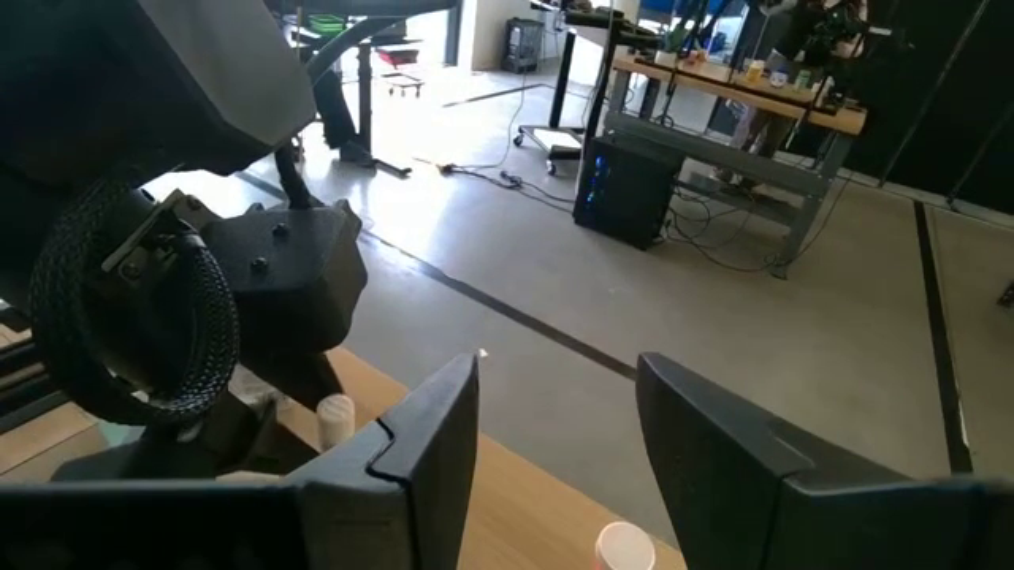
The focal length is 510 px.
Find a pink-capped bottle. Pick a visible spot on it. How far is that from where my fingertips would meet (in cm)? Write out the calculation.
Where the fingertips would meet: pixel (566, 372), depth ≈ 10.9 cm
Pink-capped bottle: pixel (623, 545), depth ≈ 23.5 cm
Ahead = object depth - fingertip depth = 23.5 - 10.9 = 12.6 cm
Right of the fingertips ≈ 3.9 cm
Down from the fingertips ≈ 10.2 cm
Distance = sqrt(ahead^2 + right^2 + down^2) = sqrt(12.6^2 + 3.9^2 + 10.2^2) = 16.7 cm
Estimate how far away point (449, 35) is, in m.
5.15
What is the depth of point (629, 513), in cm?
141.3
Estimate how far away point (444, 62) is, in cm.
527.7
